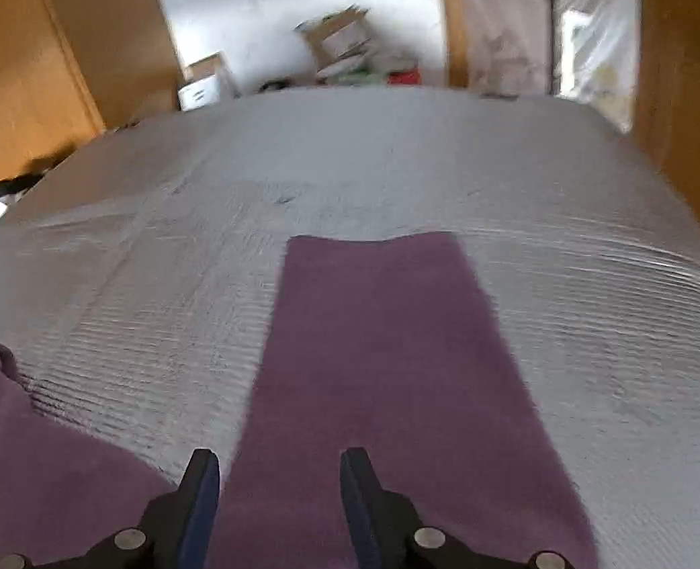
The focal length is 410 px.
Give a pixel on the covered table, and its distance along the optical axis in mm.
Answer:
(419,162), 358 mm

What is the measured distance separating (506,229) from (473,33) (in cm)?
146.7

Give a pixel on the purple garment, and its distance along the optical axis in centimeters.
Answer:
(371,417), 17.6 centimeters

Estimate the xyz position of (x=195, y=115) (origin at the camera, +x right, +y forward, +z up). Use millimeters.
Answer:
(-227, 579, 274)

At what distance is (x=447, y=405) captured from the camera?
0.18 m

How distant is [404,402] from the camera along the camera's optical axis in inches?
7.09

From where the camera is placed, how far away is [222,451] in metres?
0.17

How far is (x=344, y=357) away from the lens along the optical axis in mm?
198

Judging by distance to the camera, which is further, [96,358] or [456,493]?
[96,358]

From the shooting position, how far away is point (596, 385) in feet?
0.59

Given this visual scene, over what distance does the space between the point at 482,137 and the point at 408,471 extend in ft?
1.16

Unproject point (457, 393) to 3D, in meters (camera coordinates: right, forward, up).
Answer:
(0.050, 0.181, -0.048)

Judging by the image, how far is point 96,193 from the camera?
1.368 feet

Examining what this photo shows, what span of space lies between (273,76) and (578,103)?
1.13 meters

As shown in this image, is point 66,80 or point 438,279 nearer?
point 438,279

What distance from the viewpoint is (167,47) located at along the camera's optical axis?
48.08 inches

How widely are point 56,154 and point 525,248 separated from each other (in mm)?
1281

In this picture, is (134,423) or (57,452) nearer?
(57,452)

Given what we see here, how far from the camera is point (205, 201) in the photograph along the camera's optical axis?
0.35 metres
